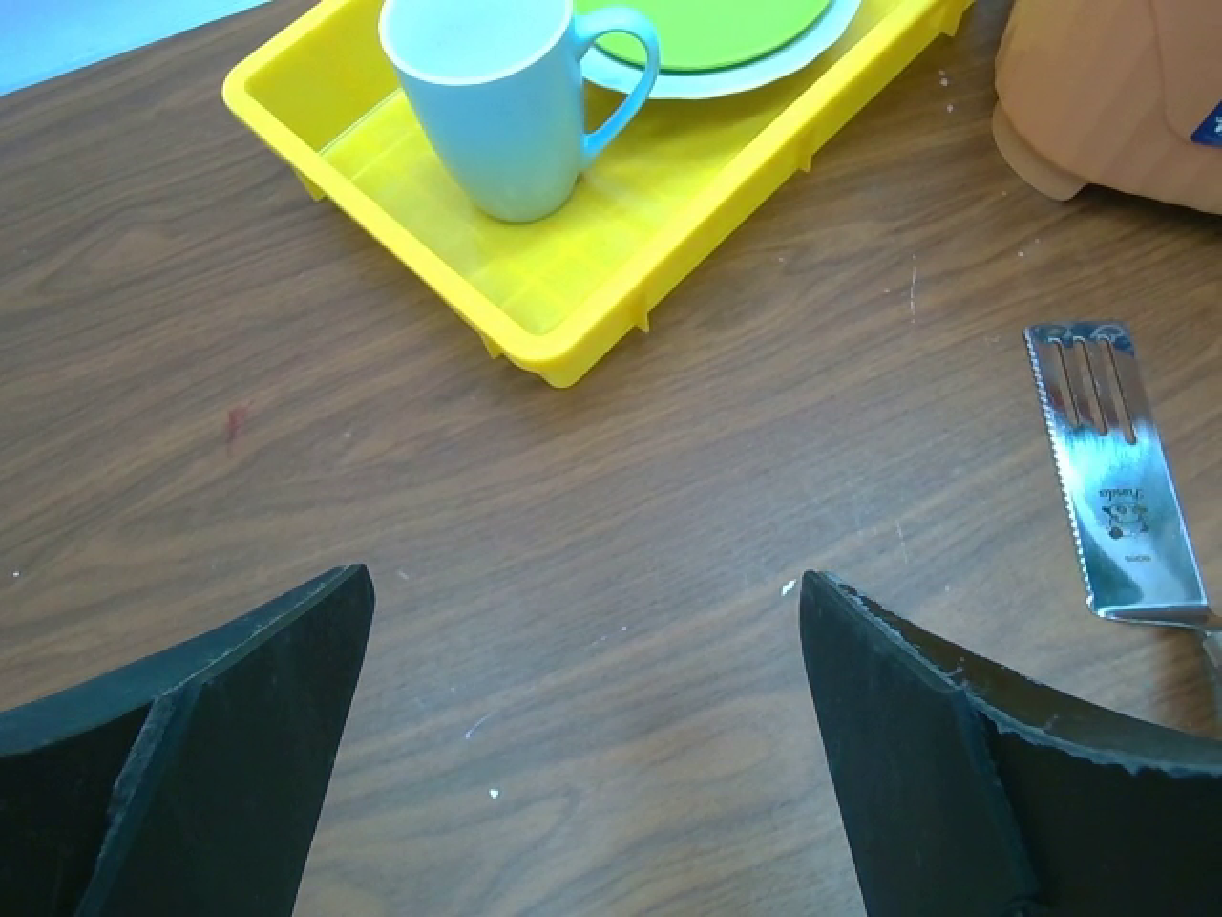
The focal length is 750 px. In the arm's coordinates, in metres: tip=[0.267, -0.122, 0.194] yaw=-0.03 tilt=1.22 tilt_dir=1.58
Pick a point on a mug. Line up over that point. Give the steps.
Mug: at (489, 67)
Where the gripper would land: (646, 679)
Offset right in the picture ~ -0.060 m
Offset up in the picture ~ 0.254 m
Picture right, in the arm's axes = (cos(yaw), sin(yaw)) = (cos(-0.03), sin(-0.03)) = (1.000, -0.030)
Picture up, in the arm's axes = (-sin(yaw), cos(yaw)) = (0.030, 1.000)
Move = offset right * picture right + offset up * picture up = -0.060 * (1.000, -0.030) + 0.254 * (0.030, 1.000) = (-0.052, 0.256) m
Target = tip + move = (0.267, -0.122) + (-0.052, 0.256) = (0.215, 0.134) m
Distance to move = sqrt((-0.052)**2 + 0.256**2) = 0.261 m
Already lined up (within 0.02 m)? 0.261 >= 0.02, so no
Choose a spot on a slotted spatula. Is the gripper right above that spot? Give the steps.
Slotted spatula: at (1121, 505)
Where the gripper would land: (646, 679)
Offset right in the picture ~ 0.209 m
Offset up in the picture ~ 0.069 m
Picture right, in the arm's axes = (cos(yaw), sin(yaw)) = (cos(-0.03), sin(-0.03)) = (1.000, -0.030)
Picture up, in the arm's axes = (-sin(yaw), cos(yaw)) = (0.030, 1.000)
Move = offset right * picture right + offset up * picture up = 0.209 * (1.000, -0.030) + 0.069 * (0.030, 1.000) = (0.211, 0.063) m
Target = tip + move = (0.267, -0.122) + (0.211, 0.063) = (0.478, -0.059) m
Distance to move = sqrt(0.211**2 + 0.063**2) = 0.220 m
Lined up (within 0.02 m)? 0.220 >= 0.02, so no
